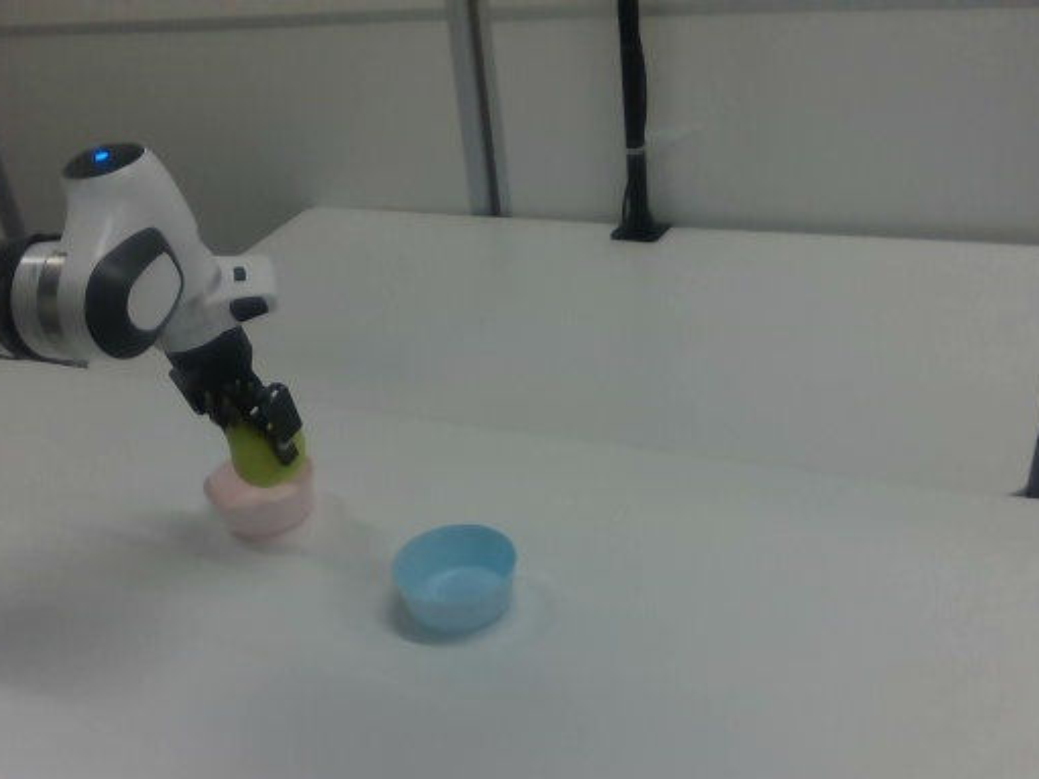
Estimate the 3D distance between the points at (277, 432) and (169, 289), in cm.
21.1
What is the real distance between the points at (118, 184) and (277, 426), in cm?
28.1
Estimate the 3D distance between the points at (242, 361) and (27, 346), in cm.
20.8
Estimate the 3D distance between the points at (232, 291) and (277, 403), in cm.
12.1
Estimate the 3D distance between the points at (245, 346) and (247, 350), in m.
0.005
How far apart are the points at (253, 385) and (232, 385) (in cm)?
1.9
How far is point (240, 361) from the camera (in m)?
1.155
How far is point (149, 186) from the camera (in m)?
1.015
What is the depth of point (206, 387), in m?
1.154
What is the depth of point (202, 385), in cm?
115.3
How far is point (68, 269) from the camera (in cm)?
97.7
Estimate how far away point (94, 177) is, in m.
0.994
